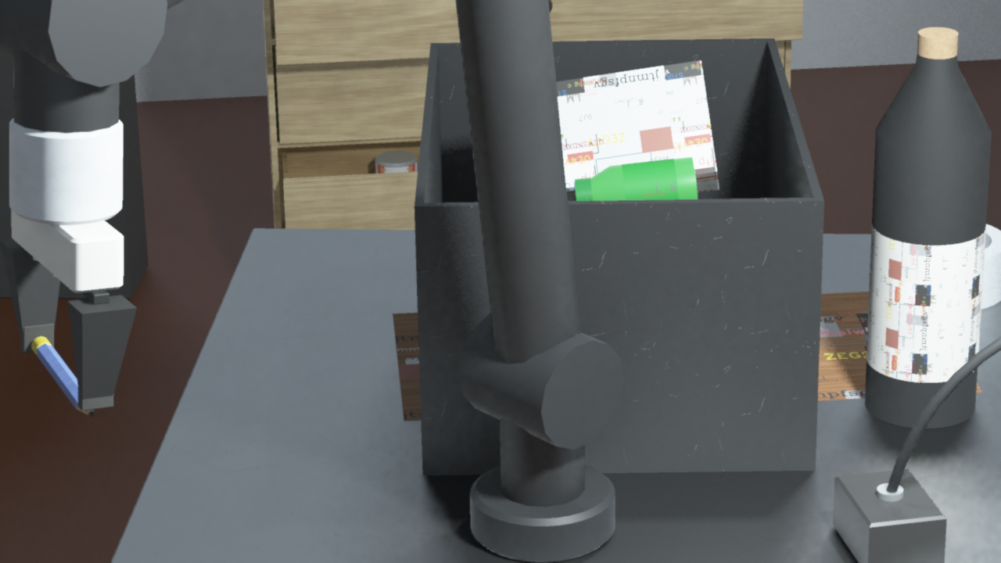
[INFO] est. distance the surface at 572,369 to the bottle at 641,181: 0.30m
[INFO] the bottle at 641,181 or the surface at 676,31 farther away: the surface at 676,31
[INFO] proximity winner the surface at 931,381 vs the pencil at 59,371: the pencil at 59,371
[INFO] the surface at 799,543 depth estimate: 1.89m
[INFO] distance camera to the surface at 956,549: 1.88m
[INFO] the surface at 862,283 depth from viewpoint: 2.34m
[INFO] distance camera to the surface at 572,369: 1.83m
[INFO] the surface at 847,22 depth estimate: 5.34m
